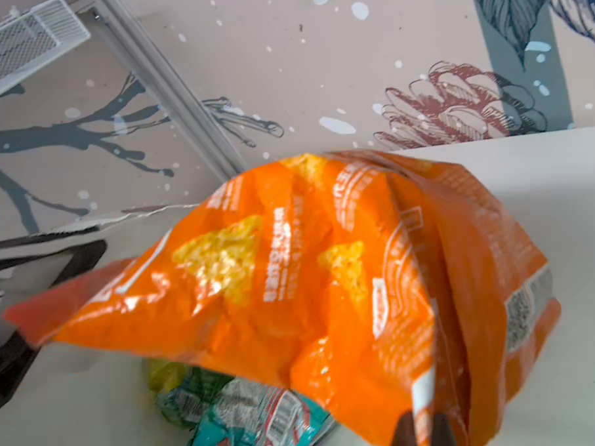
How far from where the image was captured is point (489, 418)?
0.093 meters

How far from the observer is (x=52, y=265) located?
10.36 inches

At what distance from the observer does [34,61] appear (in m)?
0.648

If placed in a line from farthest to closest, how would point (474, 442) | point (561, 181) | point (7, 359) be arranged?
point (561, 181), point (7, 359), point (474, 442)

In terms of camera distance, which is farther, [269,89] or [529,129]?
[269,89]

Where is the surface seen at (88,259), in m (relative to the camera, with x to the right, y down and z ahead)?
(-0.101, 0.016, 0.269)

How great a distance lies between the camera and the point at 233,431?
0.392 meters

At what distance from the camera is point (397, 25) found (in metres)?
0.549

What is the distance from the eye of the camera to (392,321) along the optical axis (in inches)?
3.98

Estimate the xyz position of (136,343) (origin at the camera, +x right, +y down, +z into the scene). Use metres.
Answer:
(-0.041, 0.030, 0.140)

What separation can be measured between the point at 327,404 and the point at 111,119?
2.501 ft

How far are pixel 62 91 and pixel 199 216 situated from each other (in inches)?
27.44

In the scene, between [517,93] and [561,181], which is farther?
[517,93]

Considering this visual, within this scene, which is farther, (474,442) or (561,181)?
(561,181)

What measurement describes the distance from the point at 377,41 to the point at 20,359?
1.631 ft

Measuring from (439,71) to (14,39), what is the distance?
1.769ft

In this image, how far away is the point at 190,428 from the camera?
42.1cm

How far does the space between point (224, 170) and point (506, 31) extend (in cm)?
59.9

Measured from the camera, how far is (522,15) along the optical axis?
452mm

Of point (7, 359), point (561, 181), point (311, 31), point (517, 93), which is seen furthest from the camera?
point (311, 31)

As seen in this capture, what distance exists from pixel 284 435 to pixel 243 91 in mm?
559

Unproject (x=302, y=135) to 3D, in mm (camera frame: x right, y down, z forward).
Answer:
(16, -143, 785)

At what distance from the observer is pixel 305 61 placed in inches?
26.46
